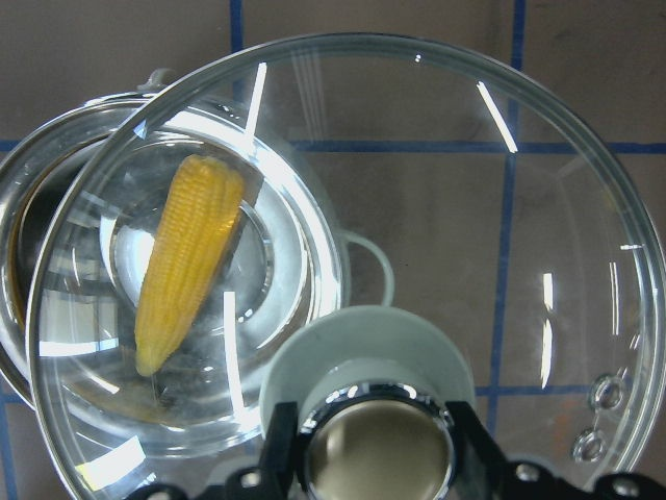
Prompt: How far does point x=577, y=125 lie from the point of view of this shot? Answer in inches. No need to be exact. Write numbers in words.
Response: Seven inches.

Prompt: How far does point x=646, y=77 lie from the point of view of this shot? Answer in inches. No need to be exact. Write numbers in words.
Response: Seventeen inches.

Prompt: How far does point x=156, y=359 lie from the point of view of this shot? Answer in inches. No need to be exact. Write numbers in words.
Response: Thirteen inches.

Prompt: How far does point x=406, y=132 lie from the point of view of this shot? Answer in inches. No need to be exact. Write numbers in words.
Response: Seventeen inches.

